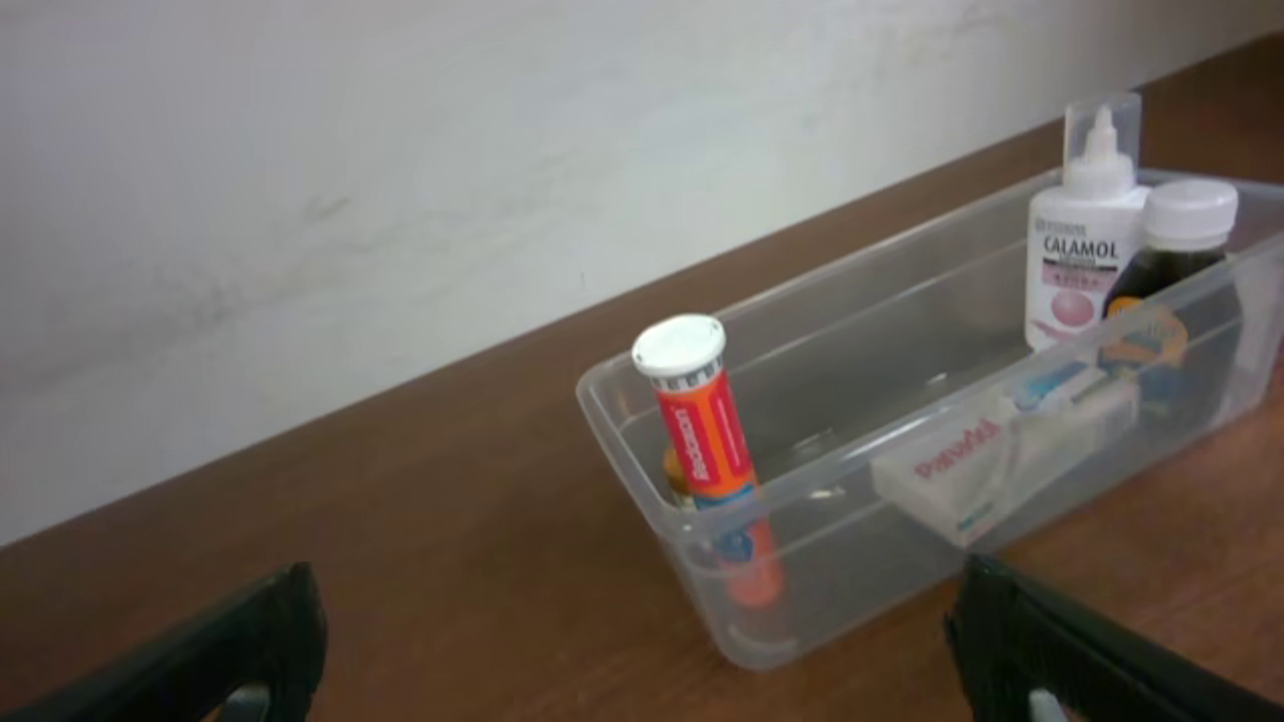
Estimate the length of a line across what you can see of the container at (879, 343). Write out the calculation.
Real size ~ 15.7 cm
Opposite edges: (899, 235), (1047, 522)
Apparent size = sqrt((1047 - 899)**2 + (522 - 235)**2) = 323 px
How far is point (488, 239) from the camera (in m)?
0.590
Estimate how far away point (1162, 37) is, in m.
0.744
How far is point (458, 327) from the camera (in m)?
0.611
